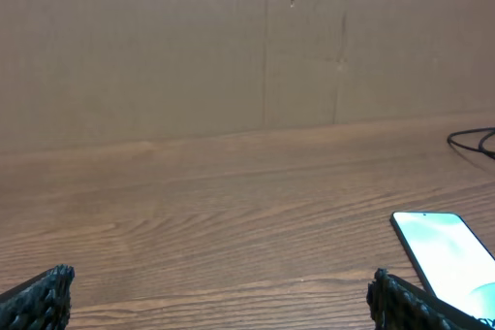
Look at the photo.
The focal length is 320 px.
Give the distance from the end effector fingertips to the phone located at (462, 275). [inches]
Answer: 11.9 in.
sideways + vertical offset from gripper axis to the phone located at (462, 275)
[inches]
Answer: Right: 8.7 in; down: 5.5 in.
